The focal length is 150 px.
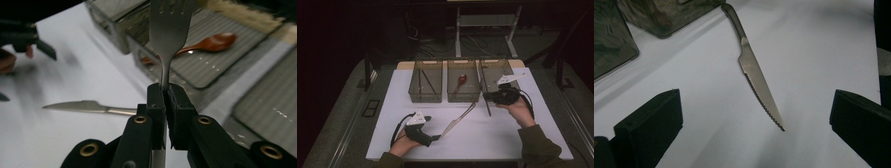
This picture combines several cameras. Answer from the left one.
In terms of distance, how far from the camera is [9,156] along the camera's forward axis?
0.222 meters

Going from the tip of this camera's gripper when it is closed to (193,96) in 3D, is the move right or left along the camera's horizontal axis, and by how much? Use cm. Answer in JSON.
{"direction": "right", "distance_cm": 4.4}

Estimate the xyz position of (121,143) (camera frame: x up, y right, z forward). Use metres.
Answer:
(-0.021, -0.010, 0.054)

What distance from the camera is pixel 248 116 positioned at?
213mm

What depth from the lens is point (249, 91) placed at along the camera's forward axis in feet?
0.769

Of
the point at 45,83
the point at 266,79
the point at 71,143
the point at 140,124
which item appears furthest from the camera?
the point at 45,83

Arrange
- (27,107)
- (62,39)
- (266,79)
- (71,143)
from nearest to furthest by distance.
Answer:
1. (71,143)
2. (266,79)
3. (27,107)
4. (62,39)

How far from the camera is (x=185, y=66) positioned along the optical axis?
27.7 centimetres

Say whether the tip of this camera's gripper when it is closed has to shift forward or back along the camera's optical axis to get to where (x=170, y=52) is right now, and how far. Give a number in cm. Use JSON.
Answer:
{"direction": "back", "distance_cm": 2.9}

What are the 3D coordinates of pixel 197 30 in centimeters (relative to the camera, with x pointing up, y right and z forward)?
(11.7, 10.6, 33.1)

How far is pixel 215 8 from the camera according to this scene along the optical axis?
0.357 m

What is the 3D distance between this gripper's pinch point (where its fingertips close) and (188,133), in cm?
4.4

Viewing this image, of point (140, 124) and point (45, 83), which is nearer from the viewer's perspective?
point (140, 124)

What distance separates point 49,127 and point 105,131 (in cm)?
9.4

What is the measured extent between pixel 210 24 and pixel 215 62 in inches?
4.59

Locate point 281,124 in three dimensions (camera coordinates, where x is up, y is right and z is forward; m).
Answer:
(-0.054, 0.177, 0.201)

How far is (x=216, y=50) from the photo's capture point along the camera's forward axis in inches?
11.10

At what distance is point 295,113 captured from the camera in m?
0.207

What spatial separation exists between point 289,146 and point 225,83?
0.344 feet

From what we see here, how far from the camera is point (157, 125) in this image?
7.3 cm

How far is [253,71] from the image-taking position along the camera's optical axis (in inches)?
9.98

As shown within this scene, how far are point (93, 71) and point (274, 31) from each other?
0.297 metres

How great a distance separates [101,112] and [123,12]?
0.958 ft

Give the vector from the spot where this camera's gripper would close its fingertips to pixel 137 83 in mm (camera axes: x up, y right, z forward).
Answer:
(8, -28, 157)

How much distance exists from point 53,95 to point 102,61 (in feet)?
0.356

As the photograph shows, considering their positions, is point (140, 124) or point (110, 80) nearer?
point (140, 124)

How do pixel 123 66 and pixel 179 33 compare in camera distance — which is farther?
pixel 123 66
